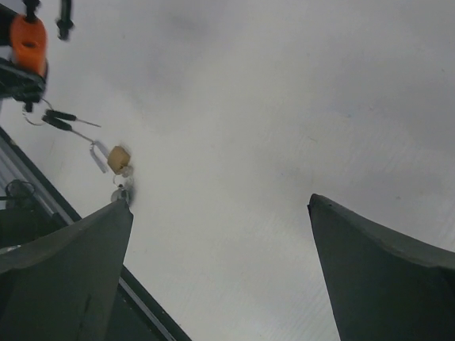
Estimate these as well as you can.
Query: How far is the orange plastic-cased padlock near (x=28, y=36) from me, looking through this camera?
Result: 195 mm
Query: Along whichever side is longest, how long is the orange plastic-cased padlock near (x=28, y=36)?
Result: 32 mm
